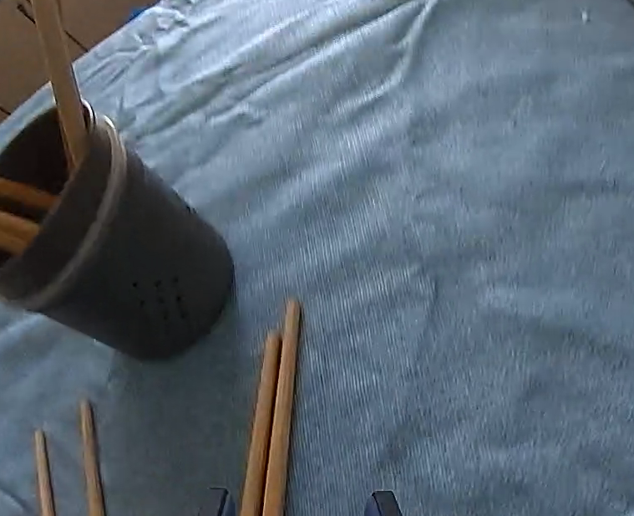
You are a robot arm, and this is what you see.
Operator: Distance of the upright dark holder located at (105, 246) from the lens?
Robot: Approximately 0.166 metres.
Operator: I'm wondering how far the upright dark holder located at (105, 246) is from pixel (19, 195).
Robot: Approximately 0.061 metres.
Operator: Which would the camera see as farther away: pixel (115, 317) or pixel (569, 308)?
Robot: Pixel (115, 317).
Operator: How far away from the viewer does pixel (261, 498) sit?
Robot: Approximately 0.172 metres.
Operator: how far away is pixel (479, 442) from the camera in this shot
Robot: Approximately 0.154 metres.
